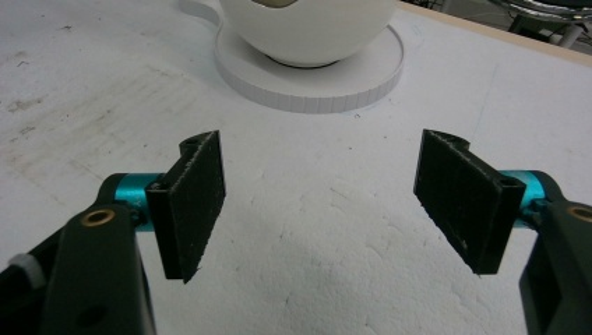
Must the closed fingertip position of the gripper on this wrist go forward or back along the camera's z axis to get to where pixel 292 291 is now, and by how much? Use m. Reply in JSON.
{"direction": "forward", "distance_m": 0.033}

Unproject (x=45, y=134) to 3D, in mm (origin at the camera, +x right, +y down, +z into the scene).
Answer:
(-168, -22, 202)

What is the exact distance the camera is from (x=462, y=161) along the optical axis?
8.5 cm

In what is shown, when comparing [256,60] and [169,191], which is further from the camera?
[256,60]

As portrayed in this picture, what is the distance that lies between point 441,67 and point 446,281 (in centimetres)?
19.9

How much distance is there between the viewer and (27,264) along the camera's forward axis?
64 millimetres

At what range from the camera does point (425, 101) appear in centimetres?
24.1

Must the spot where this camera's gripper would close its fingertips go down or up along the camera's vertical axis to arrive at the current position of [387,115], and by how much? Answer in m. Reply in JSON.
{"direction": "up", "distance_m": 0.046}

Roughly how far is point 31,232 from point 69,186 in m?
0.03

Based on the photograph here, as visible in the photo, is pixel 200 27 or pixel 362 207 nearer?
pixel 362 207

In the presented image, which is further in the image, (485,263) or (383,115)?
(383,115)

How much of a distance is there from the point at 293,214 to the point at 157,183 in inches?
4.08

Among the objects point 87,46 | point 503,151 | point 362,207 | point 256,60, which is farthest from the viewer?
point 87,46

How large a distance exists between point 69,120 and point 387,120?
22.7 centimetres

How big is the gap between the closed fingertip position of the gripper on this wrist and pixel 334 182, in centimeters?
7.6

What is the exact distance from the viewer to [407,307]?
14.2 centimetres

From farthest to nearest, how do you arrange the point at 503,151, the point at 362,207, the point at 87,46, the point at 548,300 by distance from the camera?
the point at 87,46
the point at 503,151
the point at 362,207
the point at 548,300

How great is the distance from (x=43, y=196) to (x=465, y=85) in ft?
1.02

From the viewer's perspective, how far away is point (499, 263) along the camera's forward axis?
3.11 inches

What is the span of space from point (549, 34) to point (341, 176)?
6.620 feet

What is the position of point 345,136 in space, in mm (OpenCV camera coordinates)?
(35, -22, 212)

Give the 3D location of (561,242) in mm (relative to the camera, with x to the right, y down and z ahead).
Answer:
(55, 15, 62)

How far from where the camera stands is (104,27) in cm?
29.4

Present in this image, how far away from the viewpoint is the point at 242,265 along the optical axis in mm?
152

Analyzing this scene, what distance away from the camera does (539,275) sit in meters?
0.07

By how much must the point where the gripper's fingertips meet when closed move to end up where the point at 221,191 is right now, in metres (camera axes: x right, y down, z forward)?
(-0.037, 0.003, 0.001)

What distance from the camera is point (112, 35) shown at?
0.28 meters
